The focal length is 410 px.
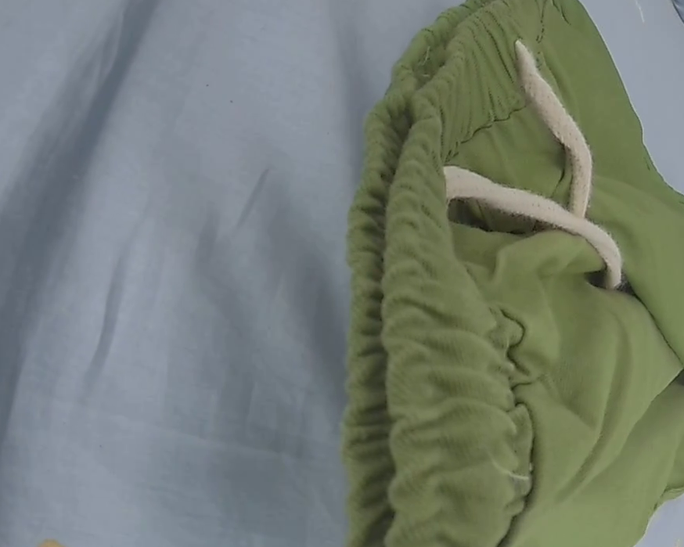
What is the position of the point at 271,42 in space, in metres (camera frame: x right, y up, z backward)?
(-0.023, 0.072, -0.121)

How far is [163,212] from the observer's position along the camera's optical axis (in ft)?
0.334

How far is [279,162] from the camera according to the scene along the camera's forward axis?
11.9cm

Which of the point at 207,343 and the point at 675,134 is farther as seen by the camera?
the point at 675,134

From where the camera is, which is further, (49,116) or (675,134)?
(675,134)

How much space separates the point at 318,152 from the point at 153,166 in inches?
1.93

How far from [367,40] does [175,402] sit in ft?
0.441

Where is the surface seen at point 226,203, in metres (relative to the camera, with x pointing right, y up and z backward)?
(-0.031, 0.020, -0.110)

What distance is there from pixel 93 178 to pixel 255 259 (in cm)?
4.7

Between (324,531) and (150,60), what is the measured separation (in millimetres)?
148

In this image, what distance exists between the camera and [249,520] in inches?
4.01

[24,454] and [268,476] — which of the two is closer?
[24,454]

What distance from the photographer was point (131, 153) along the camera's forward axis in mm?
99

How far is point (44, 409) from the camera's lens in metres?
0.081

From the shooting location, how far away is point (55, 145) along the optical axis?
88 mm

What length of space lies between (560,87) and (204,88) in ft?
0.593

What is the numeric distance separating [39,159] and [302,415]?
0.098m

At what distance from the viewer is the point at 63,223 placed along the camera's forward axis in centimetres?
8.9

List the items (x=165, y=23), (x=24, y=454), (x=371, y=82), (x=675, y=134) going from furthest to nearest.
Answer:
1. (x=675, y=134)
2. (x=371, y=82)
3. (x=165, y=23)
4. (x=24, y=454)

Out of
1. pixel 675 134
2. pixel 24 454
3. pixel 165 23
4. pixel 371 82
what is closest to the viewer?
pixel 24 454

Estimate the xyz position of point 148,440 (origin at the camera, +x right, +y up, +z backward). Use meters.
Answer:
(-0.050, -0.040, -0.093)

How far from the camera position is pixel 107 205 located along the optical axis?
9.5 cm

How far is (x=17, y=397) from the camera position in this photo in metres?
0.078
